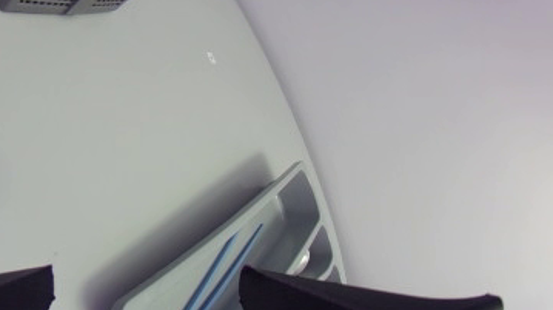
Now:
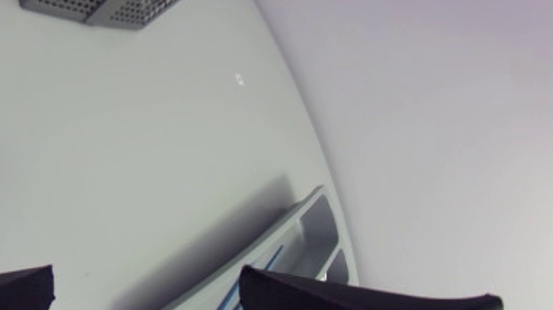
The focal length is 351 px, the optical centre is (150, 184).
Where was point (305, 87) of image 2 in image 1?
[279, 66]
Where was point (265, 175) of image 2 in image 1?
[240, 154]
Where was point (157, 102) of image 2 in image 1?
[125, 79]
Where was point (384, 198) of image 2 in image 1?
[363, 174]
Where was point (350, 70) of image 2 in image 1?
[324, 47]
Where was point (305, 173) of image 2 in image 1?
[281, 149]
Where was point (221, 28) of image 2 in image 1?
[190, 8]
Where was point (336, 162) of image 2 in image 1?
[313, 141]
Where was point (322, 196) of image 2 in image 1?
[300, 173]
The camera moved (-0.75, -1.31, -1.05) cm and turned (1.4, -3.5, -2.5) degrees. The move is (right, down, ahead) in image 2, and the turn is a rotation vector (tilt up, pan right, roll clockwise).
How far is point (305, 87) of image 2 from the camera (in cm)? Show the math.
In image 1: (279, 66)
Lens distortion: too large to triangulate
Depth by eye ≈ 68.1 cm
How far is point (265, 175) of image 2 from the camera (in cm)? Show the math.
In image 1: (240, 154)
Lens distortion: small
Corrected for the turn = (240, 154) rotated by (-1.4, 3.5, 2.5) degrees = (264, 167)
Disparity in y = 167 - 175 = -8 px, too small to triangulate
Depth by eye ≈ 45.6 cm
